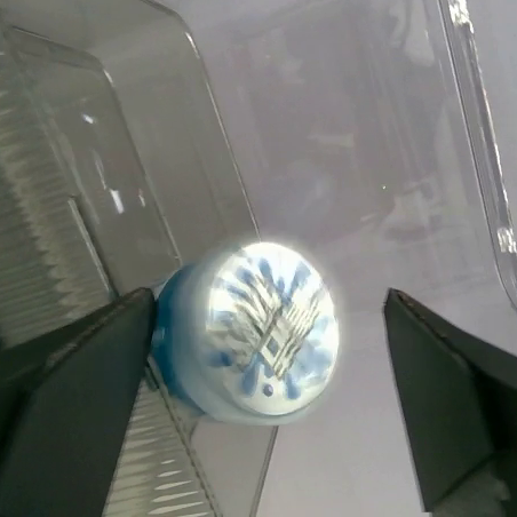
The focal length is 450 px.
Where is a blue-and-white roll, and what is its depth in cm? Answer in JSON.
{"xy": [253, 328], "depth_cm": 15.9}
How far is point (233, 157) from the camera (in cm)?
32.3
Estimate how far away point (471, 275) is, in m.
0.335
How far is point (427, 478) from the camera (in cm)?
10.8
